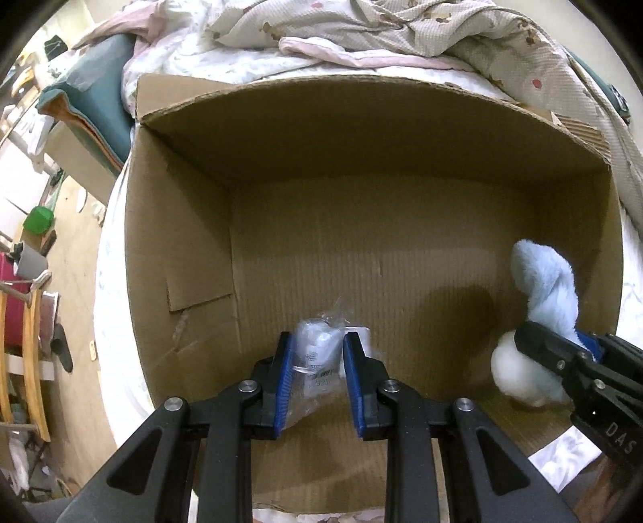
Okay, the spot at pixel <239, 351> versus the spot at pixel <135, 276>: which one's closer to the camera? spot at pixel <135, 276>
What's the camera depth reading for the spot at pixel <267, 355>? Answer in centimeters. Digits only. 17
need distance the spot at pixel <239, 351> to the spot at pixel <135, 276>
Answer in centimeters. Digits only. 11
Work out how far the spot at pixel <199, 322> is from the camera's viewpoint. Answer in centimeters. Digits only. 12
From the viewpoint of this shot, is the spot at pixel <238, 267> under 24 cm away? yes
